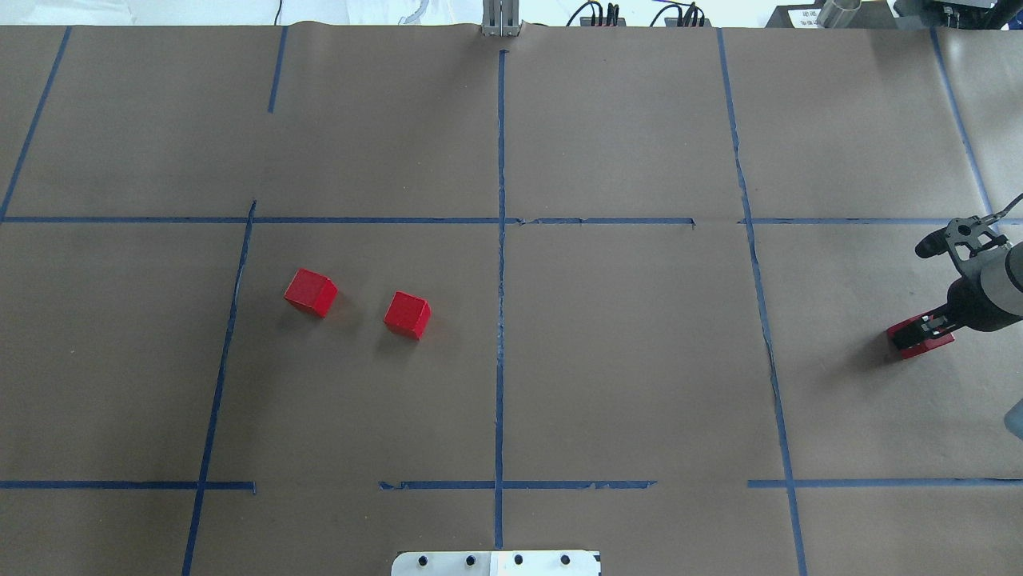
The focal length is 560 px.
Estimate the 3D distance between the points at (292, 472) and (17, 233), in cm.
60.1
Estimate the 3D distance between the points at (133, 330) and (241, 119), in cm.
38.9
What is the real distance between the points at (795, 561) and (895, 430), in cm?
23.9
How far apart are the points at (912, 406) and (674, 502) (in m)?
0.373
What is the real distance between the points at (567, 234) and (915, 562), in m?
0.646
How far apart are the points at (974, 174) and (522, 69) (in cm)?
78.5
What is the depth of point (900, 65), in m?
1.017
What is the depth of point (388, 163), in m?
0.938
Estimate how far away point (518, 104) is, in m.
0.978
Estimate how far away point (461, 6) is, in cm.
120.0
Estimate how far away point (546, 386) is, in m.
0.806
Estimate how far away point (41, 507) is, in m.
0.737
